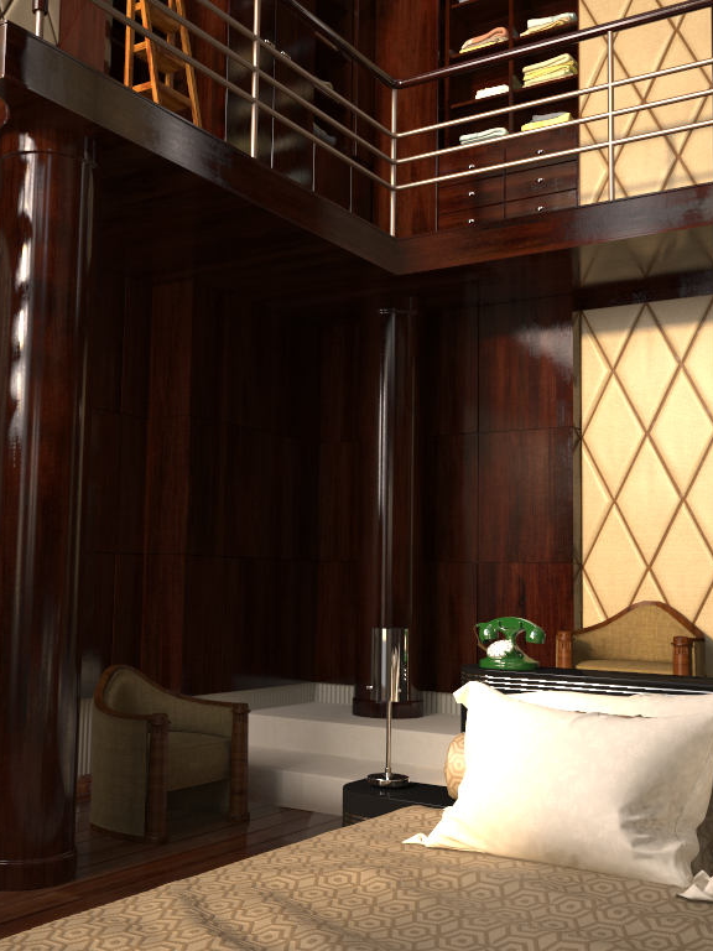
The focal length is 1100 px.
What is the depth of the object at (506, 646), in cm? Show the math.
Edges: (477, 639), (545, 639)
Actual size ≈ 17.9 cm
Size in pixels = 545 − 477 = 68 px
Depth = focal length × actual size / size in pixels = 1100 × 17.9 / 68 = 289.6 cm
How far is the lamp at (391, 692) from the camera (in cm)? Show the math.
Edges: (388, 627), (387, 789)
Actual size ≈ 40.9 cm
Size in pixels = √((388 − 387)² + (789 − 627)²) = 162 px
Depth = focal length × actual size / size in pixels = 1100 × 40.9 / 162 = 277.7 cm
